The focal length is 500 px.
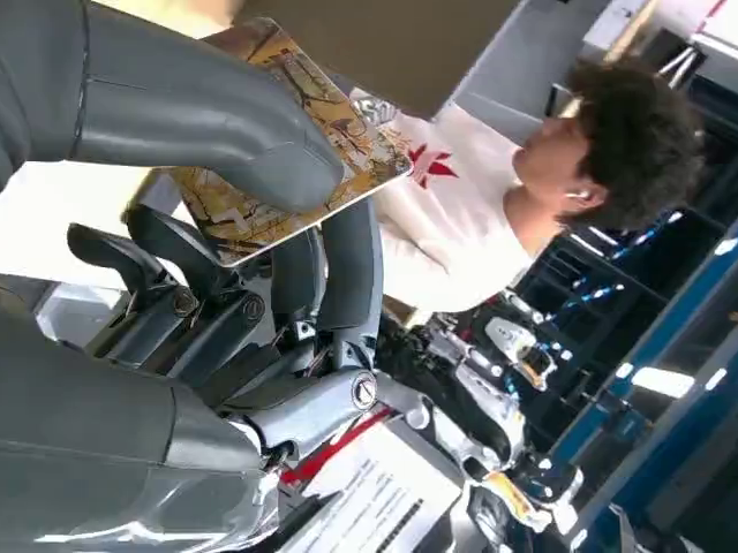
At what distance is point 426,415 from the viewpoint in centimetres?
186.8

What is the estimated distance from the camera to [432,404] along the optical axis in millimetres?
1901

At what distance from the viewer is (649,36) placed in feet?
9.001

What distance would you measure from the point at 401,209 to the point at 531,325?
365.2 centimetres

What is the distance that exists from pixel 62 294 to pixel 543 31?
279.3 centimetres

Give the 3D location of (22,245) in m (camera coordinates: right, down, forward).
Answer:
(-0.307, -0.027, 0.417)

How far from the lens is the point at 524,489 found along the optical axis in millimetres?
1997

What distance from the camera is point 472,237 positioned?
89.8 cm

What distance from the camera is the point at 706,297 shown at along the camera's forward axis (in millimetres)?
4992

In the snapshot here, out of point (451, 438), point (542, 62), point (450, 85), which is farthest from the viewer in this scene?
point (542, 62)

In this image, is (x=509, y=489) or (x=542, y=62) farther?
(x=542, y=62)

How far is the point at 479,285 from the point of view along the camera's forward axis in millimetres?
913

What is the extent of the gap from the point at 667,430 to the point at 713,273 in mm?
2140

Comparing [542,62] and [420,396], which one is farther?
[542,62]

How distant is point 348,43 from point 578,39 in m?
2.875

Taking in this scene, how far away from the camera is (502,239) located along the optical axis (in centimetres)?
91.7

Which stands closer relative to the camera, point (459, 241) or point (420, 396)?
point (459, 241)

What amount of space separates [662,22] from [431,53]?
2994mm

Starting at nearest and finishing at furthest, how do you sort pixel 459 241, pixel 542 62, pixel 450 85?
pixel 450 85, pixel 459 241, pixel 542 62

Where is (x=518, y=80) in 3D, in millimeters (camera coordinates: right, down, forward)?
(847, -1125, 2923)

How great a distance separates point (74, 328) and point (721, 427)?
3995 millimetres

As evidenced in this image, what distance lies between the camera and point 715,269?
5033mm

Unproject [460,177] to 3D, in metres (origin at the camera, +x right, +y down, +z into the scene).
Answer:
(0.173, -0.189, 0.973)
